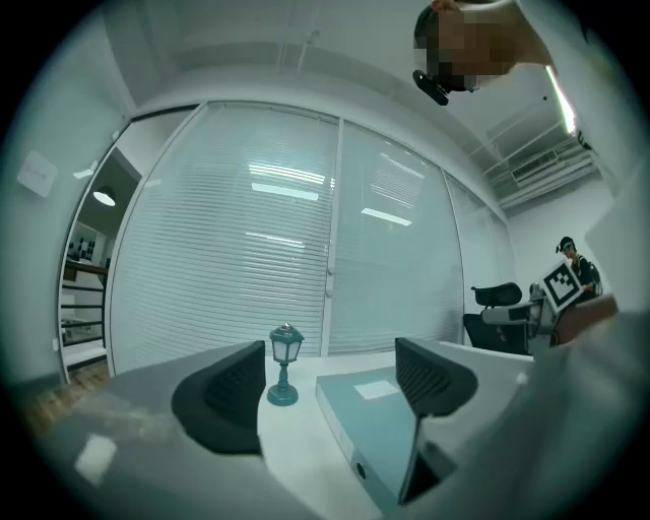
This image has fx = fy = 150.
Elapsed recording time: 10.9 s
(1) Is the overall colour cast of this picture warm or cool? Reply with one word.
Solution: Cool
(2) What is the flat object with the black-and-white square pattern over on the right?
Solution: A printed fiducial marker
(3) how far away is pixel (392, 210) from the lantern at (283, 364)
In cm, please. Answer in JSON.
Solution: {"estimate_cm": 89.2}
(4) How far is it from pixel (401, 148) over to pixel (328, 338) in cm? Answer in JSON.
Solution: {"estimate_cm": 144.7}
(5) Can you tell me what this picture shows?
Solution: A wide fisheye view of an office shows dark gripper jaws over a white desk with a small lantern and a binder, with blinds behind glass panels and people in the room.
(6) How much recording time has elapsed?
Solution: 10.9 seconds
